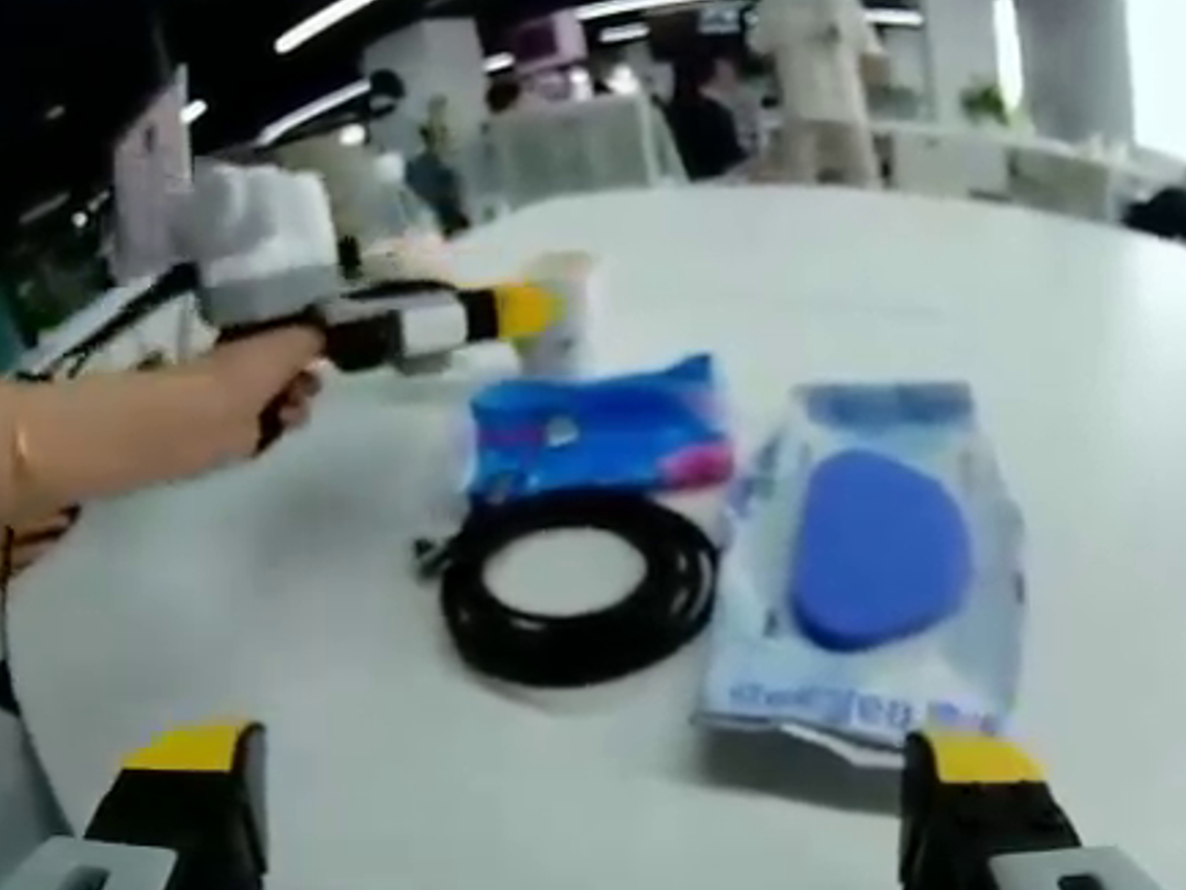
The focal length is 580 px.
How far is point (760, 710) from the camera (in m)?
0.151
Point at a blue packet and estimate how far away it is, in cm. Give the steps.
Location: (650, 428)
Opposite edges: (474, 451), (724, 416)
Size in pixels = √((724 − 474)² + (451 − 416)²) = 252 px
Actual size ≈ 13.0 cm
Distance from the camera = focal length × actual size / size in pixels = 580 × 13.0 / 252 = 29.9 cm
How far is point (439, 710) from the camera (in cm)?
19.9
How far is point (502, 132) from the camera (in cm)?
141.8
